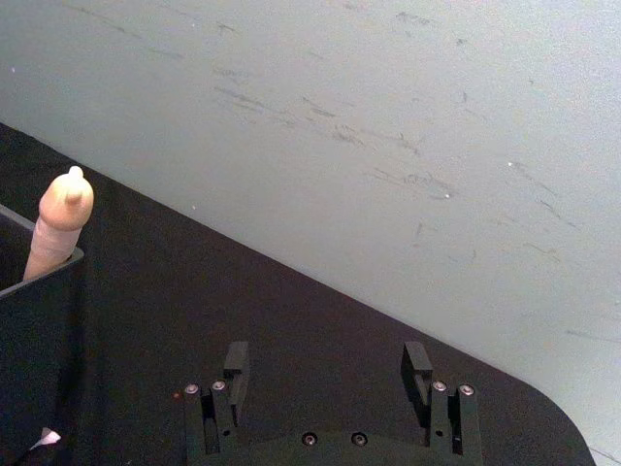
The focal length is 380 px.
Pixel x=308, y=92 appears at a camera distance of 0.390 m.
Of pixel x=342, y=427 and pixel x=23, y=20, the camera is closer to pixel x=342, y=427.
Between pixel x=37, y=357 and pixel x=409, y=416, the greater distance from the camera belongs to pixel x=409, y=416.
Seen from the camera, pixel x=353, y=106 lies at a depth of 0.382 m.
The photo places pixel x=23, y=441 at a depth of 0.207 m.
